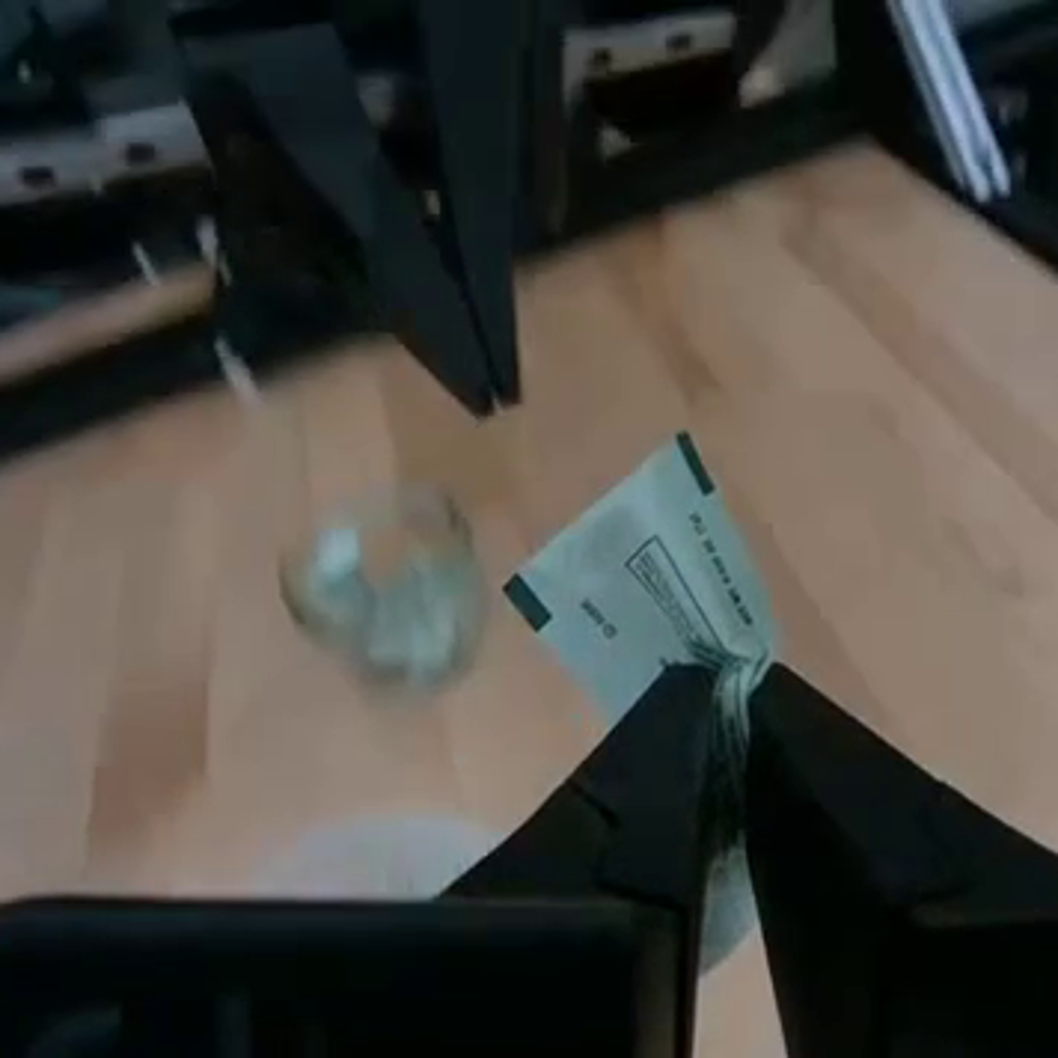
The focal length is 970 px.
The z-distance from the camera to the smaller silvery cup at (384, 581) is 36 cm.
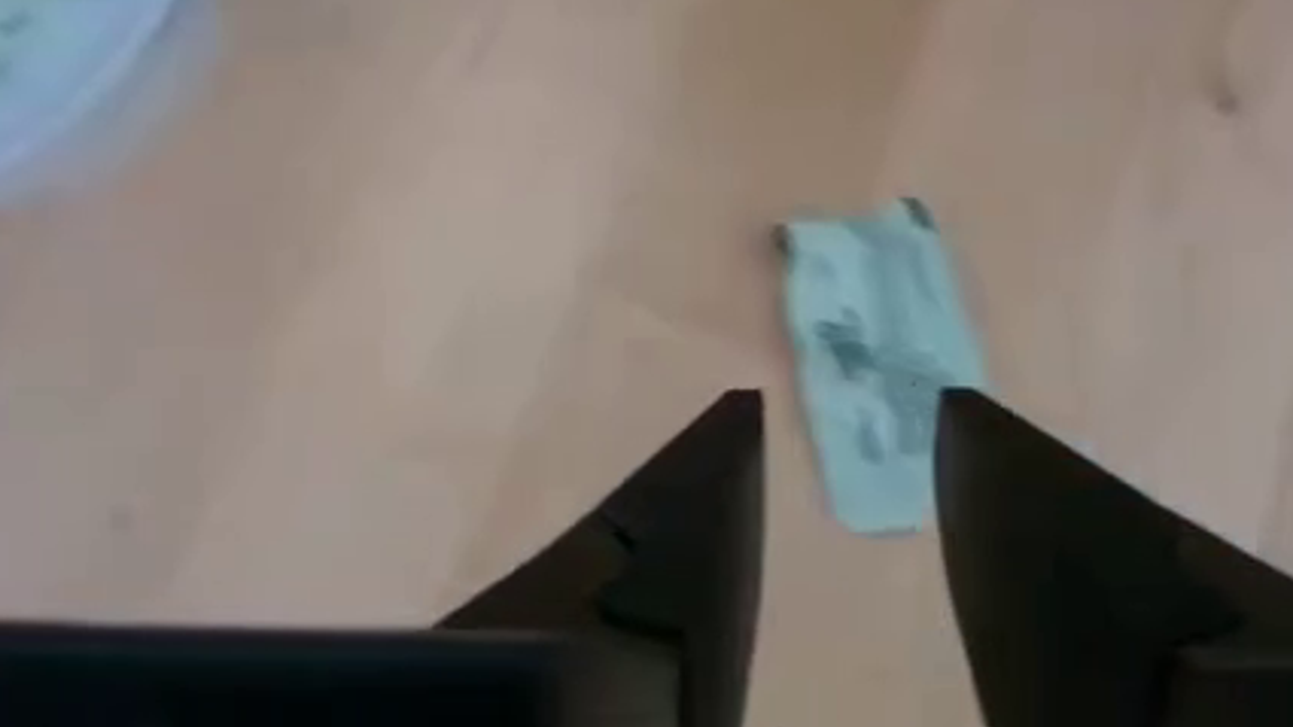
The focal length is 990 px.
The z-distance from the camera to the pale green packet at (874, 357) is 19 cm.
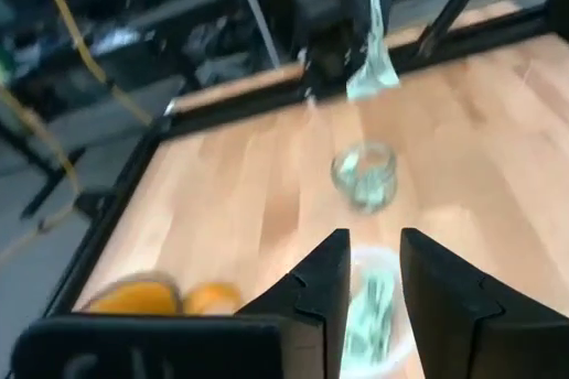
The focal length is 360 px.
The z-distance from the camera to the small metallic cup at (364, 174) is 39 cm.
